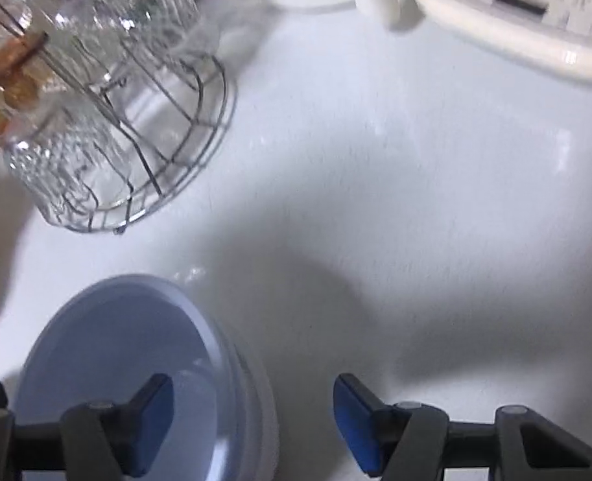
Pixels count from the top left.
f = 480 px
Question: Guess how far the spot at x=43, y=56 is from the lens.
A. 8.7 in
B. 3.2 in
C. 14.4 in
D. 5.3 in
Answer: A. 8.7 in

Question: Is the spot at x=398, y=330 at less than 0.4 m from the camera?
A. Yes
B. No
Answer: A. Yes

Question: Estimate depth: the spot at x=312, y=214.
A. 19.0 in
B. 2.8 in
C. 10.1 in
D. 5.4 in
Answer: C. 10.1 in

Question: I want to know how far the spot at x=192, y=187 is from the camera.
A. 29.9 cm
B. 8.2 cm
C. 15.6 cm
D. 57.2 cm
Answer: A. 29.9 cm

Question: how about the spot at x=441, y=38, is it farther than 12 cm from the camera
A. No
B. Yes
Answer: B. Yes

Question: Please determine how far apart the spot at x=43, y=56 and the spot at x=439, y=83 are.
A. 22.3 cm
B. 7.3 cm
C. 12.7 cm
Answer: A. 22.3 cm

